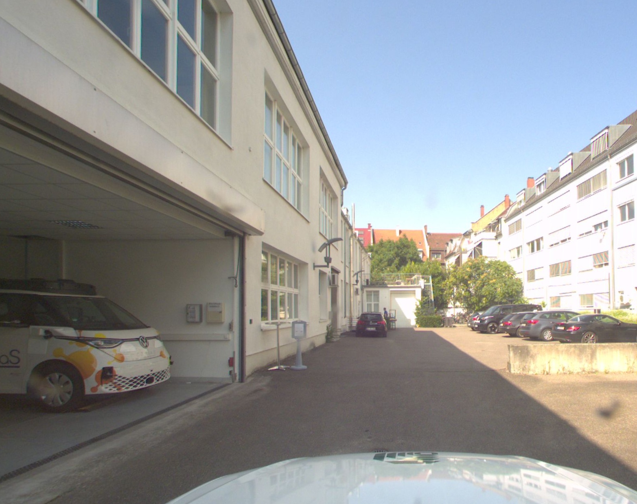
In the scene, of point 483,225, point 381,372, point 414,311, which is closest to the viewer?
point 381,372

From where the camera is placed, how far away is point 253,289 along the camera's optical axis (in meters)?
9.58

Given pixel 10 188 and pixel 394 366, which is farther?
pixel 394 366

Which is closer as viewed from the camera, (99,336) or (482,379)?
(99,336)

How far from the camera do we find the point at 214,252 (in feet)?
30.3

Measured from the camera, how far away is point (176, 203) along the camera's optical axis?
6908mm

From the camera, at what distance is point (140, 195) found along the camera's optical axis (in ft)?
21.5

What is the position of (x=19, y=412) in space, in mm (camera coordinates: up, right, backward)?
(-2373, -4288, -6605)

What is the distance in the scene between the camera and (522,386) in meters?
6.67

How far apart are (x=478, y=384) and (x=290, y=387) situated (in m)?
3.64

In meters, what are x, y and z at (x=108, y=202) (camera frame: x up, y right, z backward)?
(0.66, -2.98, -6.74)

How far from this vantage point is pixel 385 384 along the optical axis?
755 centimetres

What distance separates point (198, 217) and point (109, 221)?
1437 millimetres

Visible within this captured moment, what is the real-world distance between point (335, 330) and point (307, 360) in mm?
9822

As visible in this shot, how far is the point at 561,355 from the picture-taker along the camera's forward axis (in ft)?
25.4

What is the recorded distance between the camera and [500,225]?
49.1 meters

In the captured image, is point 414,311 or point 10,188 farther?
point 414,311

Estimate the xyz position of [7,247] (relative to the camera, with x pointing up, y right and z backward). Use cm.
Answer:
(1, -647, -1015)

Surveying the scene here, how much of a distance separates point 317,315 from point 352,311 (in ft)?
43.9

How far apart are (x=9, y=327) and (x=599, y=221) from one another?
33.3 m

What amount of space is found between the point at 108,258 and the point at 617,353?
1140 cm

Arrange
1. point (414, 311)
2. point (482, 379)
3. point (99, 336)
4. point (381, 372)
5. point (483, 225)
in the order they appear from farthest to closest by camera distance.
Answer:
point (483, 225) > point (414, 311) > point (381, 372) > point (482, 379) > point (99, 336)

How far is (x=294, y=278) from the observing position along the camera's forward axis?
48.9 ft
